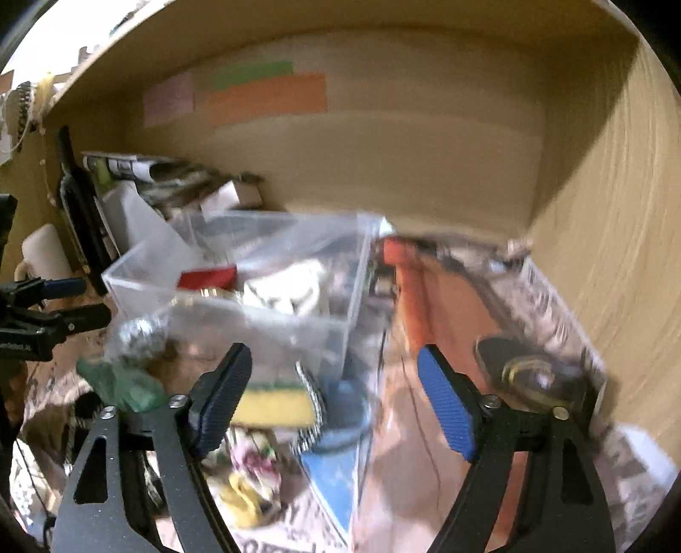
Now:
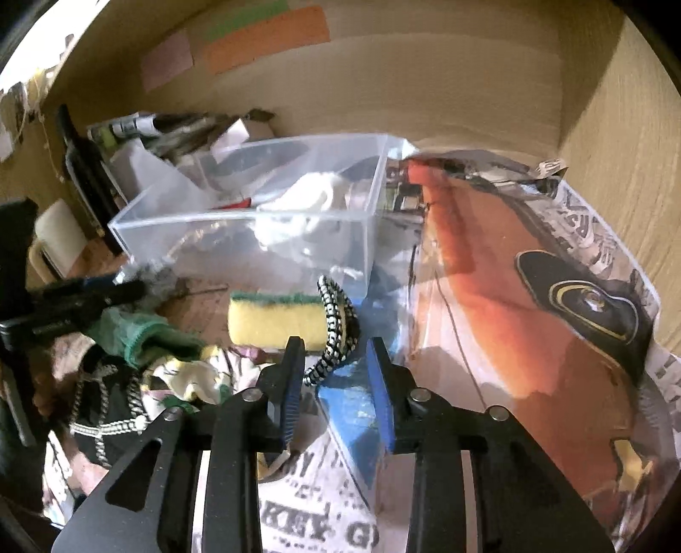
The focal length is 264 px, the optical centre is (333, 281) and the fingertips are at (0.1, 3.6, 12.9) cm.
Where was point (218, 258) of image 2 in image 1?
[208, 329]
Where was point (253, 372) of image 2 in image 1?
[246, 443]
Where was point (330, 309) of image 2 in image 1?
[312, 395]
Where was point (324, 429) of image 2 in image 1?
[307, 487]
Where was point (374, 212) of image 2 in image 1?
[355, 318]
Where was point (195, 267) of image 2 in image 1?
[184, 332]
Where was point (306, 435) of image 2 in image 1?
[292, 491]
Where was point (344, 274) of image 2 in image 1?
[321, 357]
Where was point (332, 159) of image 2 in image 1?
[314, 233]
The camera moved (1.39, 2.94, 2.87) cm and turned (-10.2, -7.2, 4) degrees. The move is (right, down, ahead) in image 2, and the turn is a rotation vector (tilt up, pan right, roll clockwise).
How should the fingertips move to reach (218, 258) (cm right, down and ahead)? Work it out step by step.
Match in image 1: (208, 329)
Lens distortion: too large to triangulate
Depth by eye ~ 18.9 cm
Right of the camera ~ -8.8 cm
Down from the camera ~ -1.8 cm
Offset = (right, down, depth) - fingertips = (-8.8, -1.8, 18.9) - (0.1, 3.6, 12.9) = (-8.9, -5.4, 6.0) cm
Between the fingers? no
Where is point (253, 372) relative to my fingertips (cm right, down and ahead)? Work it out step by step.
Match in image 1: (246, 443)
Lens distortion: too large to triangulate
Depth by eye ~ 12.6 cm
Right of the camera ~ -4.1 cm
Down from the camera ~ 4.7 cm
Offset = (right, down, depth) - fingertips = (-4.1, 4.7, 12.6) - (0.1, 3.6, 12.9) = (-4.2, 1.1, -0.3) cm
Between the fingers? maybe
